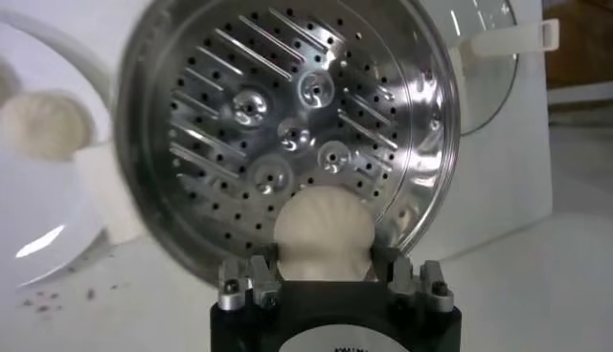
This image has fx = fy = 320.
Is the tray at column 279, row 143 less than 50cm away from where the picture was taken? yep
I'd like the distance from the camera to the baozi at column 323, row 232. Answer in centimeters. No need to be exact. 23cm
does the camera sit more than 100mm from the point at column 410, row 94 yep
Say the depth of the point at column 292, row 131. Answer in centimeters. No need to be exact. 33cm
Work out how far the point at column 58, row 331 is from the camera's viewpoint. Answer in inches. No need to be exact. 17in
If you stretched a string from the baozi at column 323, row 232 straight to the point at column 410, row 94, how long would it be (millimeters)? 207mm
